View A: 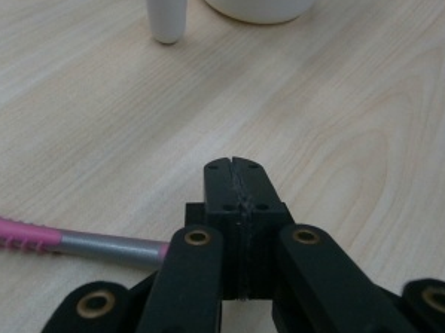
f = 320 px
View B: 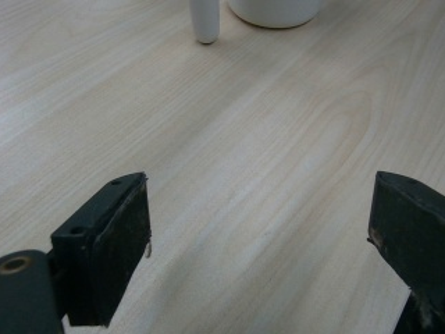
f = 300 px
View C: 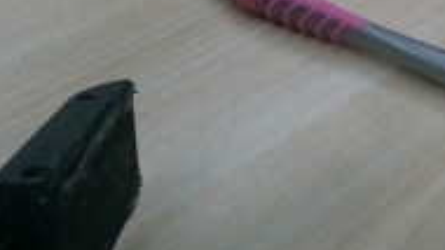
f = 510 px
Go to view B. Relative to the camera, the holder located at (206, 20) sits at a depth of 18.6 cm.
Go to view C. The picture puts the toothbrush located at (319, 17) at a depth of 13.8 cm.
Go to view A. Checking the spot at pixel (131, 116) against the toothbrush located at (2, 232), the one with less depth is the toothbrush located at (2, 232).
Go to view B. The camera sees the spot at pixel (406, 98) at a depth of 17.4 cm.
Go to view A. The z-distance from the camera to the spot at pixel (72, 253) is 10.3 cm.
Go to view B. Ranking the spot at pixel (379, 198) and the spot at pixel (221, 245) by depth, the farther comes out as the spot at pixel (221, 245).
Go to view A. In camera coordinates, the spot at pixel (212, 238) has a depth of 7.0 cm.
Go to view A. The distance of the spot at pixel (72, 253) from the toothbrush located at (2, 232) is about 2.3 cm.
